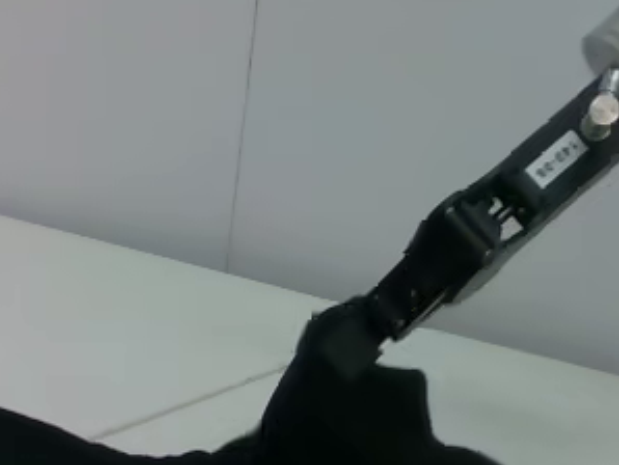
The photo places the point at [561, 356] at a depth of 34.9 inches.
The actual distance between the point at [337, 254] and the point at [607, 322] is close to 8.2 inches.
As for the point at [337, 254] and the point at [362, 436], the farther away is the point at [337, 254].
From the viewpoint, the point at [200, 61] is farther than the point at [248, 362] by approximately 8.9 inches.
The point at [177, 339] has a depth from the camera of 31.0 inches.
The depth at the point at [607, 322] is 34.4 inches.
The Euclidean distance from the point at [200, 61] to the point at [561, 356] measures 14.0 inches.
